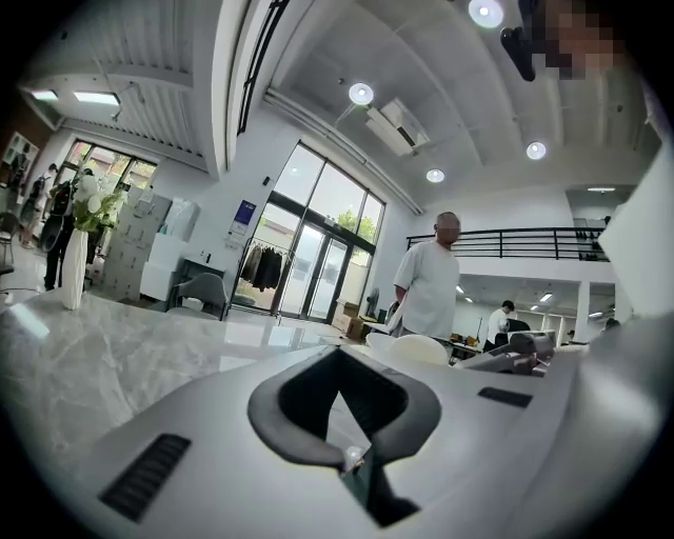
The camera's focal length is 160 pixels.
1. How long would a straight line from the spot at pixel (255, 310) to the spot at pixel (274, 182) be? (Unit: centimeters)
289.2 centimeters
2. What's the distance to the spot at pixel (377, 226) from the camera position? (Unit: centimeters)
525.8 centimeters
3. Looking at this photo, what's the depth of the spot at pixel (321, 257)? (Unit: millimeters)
4233 millimeters
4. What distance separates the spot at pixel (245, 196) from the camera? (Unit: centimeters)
286.3 centimeters
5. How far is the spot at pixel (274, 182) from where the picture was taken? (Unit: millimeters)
3185 millimeters
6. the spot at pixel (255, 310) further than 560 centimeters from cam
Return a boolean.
false
